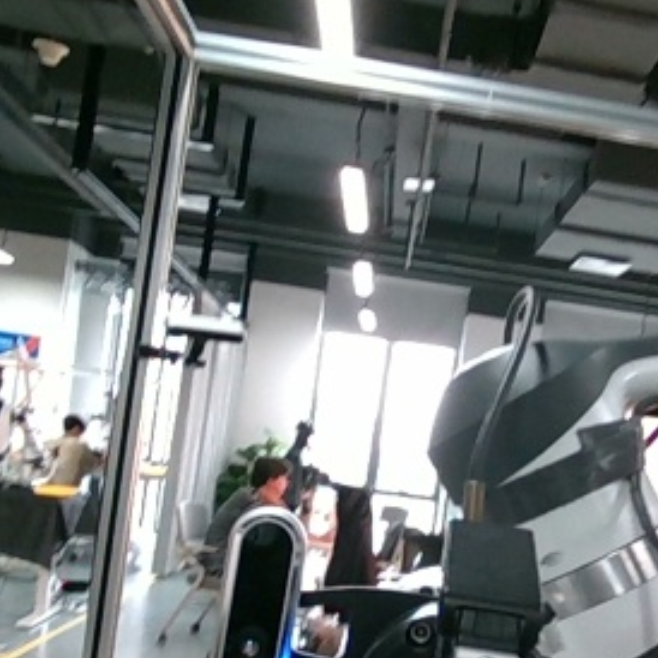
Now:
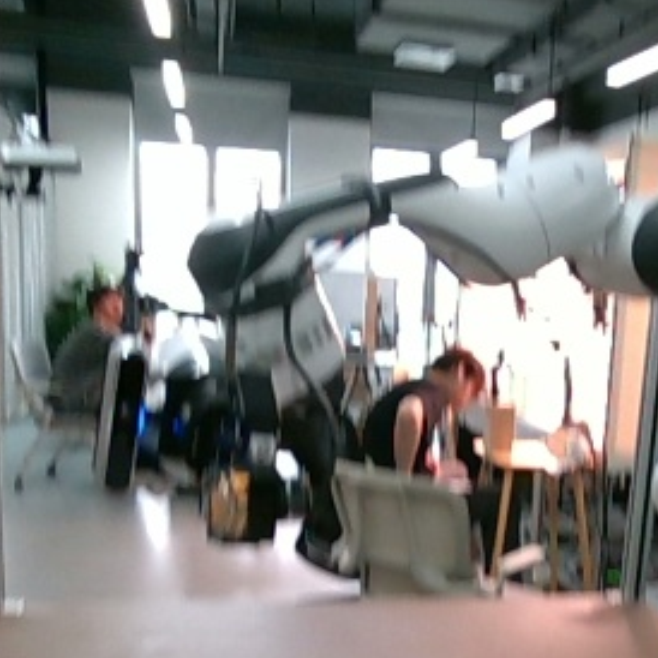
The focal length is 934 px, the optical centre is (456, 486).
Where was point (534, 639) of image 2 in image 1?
out of view
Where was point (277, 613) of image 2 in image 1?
out of view
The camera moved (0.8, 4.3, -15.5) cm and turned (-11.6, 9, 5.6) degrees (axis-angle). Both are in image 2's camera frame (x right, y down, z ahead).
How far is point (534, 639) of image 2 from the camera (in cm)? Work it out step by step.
Same point in image 1: out of view, so can't triangulate
Estimated depth: about 161.4 cm
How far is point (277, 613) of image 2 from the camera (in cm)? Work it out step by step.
Same point in image 1: out of view, so can't triangulate
Estimated depth: about 168.4 cm
